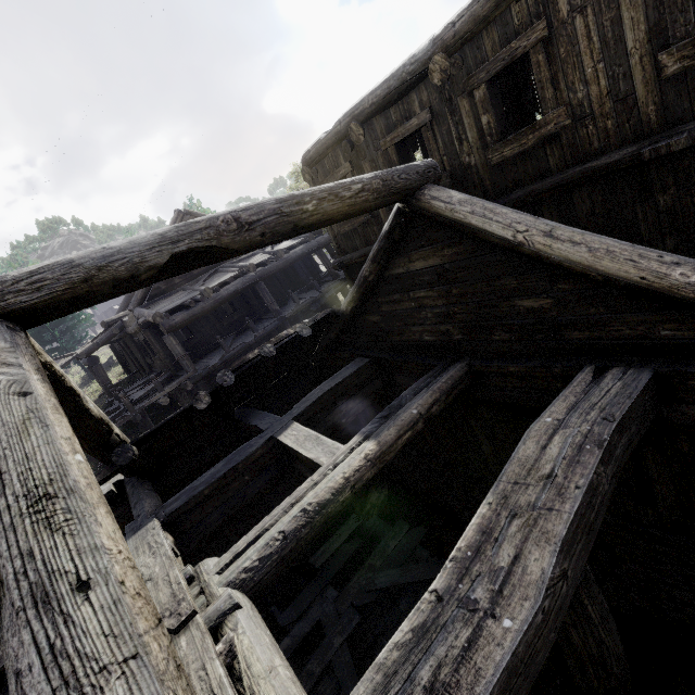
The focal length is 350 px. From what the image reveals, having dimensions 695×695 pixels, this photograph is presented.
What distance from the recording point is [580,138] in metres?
5.20

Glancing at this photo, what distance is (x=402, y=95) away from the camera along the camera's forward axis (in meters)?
6.72

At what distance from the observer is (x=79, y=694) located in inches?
43.5

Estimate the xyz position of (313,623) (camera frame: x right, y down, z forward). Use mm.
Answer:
(-747, 6036, 7590)

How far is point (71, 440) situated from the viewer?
1.96 meters

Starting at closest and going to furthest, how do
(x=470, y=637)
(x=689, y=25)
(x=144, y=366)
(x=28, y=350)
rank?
(x=470, y=637), (x=28, y=350), (x=689, y=25), (x=144, y=366)

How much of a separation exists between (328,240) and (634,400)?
16897 mm

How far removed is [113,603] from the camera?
1339mm

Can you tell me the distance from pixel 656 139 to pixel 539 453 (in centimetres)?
469

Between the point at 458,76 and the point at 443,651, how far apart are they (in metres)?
7.58

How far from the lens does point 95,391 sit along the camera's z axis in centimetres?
2558

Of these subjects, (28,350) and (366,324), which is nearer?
(28,350)

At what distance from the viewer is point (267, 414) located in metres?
6.54

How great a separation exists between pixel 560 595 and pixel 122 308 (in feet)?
84.9

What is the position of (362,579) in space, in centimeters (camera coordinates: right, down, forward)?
(34, 542, 812)

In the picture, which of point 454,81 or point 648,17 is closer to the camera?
point 648,17

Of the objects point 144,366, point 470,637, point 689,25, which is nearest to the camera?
point 470,637

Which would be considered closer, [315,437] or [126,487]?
[315,437]

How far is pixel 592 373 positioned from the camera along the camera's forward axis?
146 inches

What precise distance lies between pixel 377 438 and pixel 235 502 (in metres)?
2.59

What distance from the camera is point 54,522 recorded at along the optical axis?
4.93ft

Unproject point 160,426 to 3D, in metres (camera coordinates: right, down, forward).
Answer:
(-2.87, 1.21, 5.32)

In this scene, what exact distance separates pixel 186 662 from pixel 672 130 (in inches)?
304
